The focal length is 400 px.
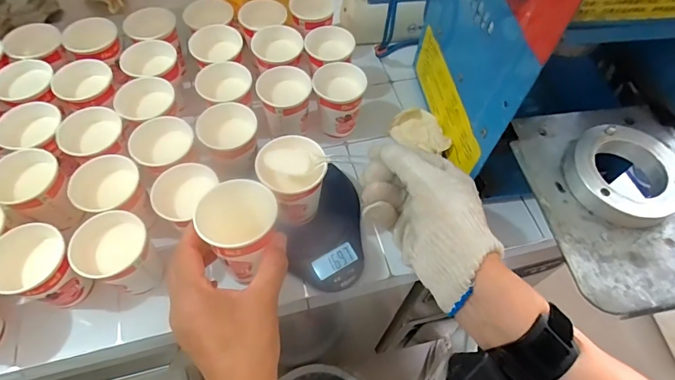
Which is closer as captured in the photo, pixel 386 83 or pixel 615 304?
pixel 615 304

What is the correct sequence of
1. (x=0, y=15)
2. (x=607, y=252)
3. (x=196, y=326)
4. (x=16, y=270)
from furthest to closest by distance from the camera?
(x=0, y=15) → (x=16, y=270) → (x=607, y=252) → (x=196, y=326)

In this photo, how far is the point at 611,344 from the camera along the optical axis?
116.1cm

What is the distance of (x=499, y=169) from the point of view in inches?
19.37

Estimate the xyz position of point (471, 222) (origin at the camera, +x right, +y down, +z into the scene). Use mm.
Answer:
(102, 25, 305)

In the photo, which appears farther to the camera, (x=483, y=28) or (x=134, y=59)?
(x=134, y=59)

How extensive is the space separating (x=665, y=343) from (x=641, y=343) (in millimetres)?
69

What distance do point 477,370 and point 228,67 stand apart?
1.430 ft

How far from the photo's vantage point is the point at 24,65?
1.655 ft

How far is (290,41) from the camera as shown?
541mm

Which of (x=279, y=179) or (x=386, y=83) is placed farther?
(x=386, y=83)

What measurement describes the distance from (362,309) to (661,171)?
2.385ft

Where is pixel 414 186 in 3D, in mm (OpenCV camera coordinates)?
(64, -3, 330)

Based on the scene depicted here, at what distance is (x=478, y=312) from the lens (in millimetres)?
299

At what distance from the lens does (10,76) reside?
49.7 centimetres

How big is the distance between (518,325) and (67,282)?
407 millimetres

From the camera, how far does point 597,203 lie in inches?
13.96

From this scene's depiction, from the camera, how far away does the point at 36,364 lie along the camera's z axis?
0.41 metres

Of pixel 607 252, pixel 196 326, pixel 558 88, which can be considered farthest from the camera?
pixel 558 88

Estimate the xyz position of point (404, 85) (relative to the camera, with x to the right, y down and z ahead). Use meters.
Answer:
(0.102, -0.159, 0.614)

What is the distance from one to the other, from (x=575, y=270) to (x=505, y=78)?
18.0cm

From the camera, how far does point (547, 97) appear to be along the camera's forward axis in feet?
1.96

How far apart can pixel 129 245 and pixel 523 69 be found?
0.40 meters
